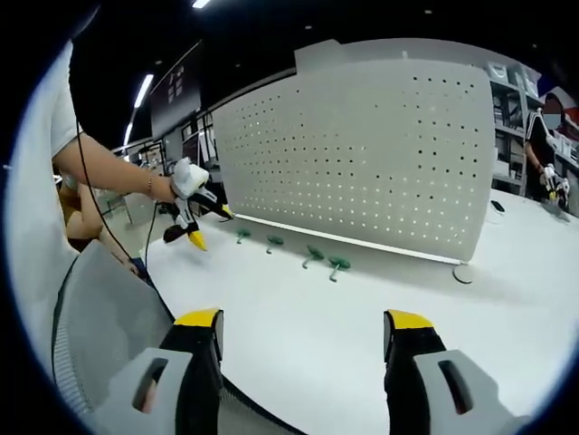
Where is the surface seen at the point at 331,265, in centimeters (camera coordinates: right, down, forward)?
(5.9, 8.2, 35.4)

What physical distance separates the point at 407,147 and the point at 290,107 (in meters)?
0.250

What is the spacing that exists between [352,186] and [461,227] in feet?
0.765

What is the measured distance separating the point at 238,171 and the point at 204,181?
0.569 feet

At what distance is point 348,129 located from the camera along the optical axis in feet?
1.030

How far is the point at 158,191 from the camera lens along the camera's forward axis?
34.4 centimetres

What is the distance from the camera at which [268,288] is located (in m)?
0.317

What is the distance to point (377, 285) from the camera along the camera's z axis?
289mm

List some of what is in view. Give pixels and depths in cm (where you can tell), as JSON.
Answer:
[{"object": "small flat round white disc", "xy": [463, 274]}, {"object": "perforated plate", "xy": [362, 154], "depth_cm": 32.2}, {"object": "green hooks", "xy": [313, 256], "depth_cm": 38.9}]

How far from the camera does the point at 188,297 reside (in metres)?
0.298

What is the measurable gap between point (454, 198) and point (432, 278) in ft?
0.478

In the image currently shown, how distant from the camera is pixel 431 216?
0.953 feet

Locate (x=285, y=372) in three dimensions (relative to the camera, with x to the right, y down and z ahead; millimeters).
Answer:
(-18, 176, 176)

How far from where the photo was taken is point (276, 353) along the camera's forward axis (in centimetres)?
20.0

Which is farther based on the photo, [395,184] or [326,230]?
[326,230]

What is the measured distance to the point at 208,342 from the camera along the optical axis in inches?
2.72

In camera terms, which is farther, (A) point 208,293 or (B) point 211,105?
(B) point 211,105

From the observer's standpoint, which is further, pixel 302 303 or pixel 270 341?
pixel 302 303
